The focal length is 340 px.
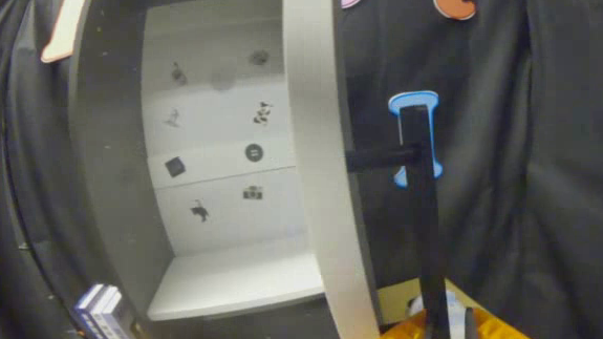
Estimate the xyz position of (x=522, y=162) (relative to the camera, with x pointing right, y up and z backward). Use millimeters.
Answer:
(763, 35, -1019)

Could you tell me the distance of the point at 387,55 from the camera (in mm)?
936

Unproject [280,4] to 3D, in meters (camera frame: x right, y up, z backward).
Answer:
(-0.084, 0.415, -0.705)

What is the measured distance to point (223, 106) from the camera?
0.721 meters

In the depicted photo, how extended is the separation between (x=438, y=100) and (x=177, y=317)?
3.132ft

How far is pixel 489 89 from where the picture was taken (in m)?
0.971

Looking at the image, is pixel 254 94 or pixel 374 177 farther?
pixel 374 177

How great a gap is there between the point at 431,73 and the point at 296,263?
2.515ft

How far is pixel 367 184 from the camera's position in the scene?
98.0cm

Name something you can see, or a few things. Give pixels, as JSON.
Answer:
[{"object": "cabinet", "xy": [113, 134]}, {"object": "dark door handle", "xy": [423, 229]}]

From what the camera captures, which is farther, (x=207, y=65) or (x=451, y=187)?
(x=451, y=187)

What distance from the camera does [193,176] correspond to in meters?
0.728

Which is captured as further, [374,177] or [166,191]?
[374,177]

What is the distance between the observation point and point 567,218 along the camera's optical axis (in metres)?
0.859

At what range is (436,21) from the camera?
0.937 m

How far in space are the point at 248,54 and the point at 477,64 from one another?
0.756 m

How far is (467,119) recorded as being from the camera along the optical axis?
1.004m

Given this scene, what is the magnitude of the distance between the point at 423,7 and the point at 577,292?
1.247 metres
